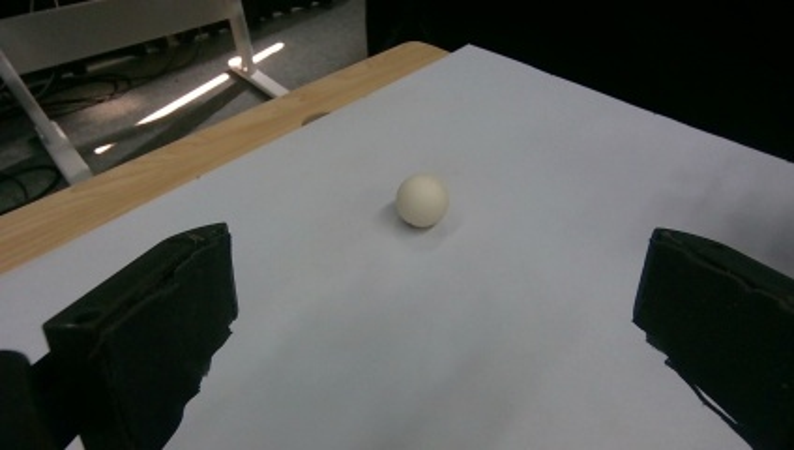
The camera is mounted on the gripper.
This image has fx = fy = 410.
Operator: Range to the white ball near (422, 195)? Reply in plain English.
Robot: Looking through the camera, the white ball near (422, 195) is about 29.6 centimeters away.
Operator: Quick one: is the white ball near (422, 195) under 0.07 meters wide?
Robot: yes
